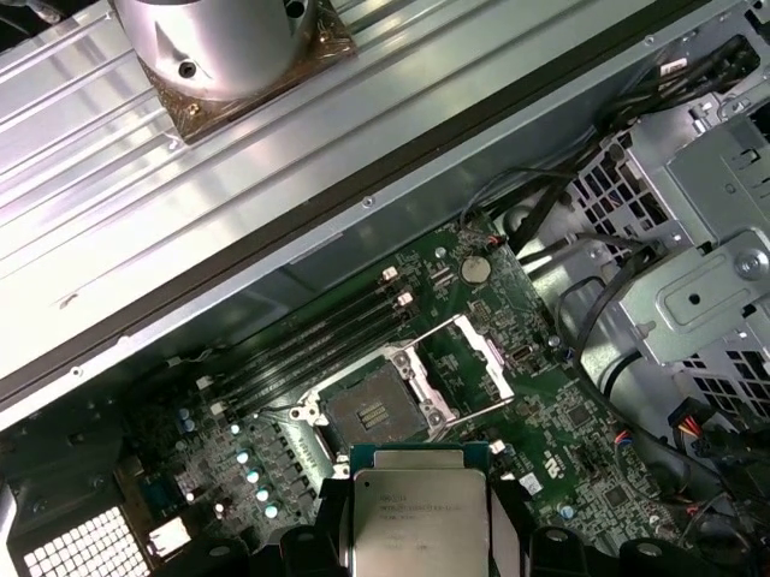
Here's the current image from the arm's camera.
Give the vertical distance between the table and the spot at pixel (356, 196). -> Approximately 0.17 metres.
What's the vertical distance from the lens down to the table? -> Approximately 0.36 metres.
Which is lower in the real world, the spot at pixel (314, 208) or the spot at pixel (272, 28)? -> The spot at pixel (272, 28).
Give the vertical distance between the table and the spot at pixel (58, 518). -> Approximately 0.10 metres.
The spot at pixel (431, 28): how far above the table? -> Approximately 0.00 metres.
